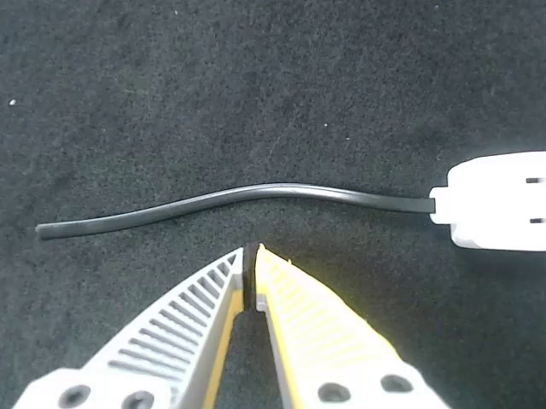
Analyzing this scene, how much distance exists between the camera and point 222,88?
11.4 cm

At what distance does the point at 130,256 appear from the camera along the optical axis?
111mm

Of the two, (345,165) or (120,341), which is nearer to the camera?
(120,341)

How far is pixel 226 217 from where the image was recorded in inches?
4.35

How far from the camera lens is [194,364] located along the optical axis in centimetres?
7.3

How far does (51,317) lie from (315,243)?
78 millimetres

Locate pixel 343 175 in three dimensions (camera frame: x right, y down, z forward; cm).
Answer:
(2.0, -0.8, 11.0)

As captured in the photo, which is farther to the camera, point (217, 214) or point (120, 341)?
point (217, 214)

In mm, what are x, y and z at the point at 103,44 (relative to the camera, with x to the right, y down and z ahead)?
(-51, -48, 117)

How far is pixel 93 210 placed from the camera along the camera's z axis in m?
0.113

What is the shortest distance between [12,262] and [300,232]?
0.084m

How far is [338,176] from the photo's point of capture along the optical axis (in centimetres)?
11.0

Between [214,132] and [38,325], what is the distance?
0.075 m

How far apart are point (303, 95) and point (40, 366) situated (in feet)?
0.354

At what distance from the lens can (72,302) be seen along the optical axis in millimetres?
111

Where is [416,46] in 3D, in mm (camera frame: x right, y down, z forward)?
(42, -46, 112)

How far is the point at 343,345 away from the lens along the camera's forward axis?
7.5cm

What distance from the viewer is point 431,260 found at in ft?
0.352

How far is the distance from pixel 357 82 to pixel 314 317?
69mm

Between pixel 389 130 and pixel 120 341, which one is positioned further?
pixel 389 130

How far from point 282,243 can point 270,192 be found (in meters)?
0.015
